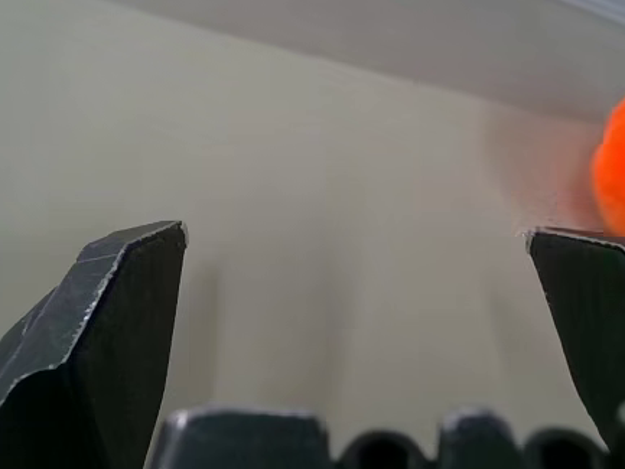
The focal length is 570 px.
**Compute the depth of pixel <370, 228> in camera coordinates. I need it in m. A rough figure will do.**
Roughly 0.16 m.

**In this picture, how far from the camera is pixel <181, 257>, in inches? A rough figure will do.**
Roughly 4 in.

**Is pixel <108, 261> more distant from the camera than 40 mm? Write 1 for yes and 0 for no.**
1

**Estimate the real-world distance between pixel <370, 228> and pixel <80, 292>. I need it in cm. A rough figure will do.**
Roughly 10 cm.

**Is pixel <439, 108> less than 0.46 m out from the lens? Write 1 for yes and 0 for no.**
1

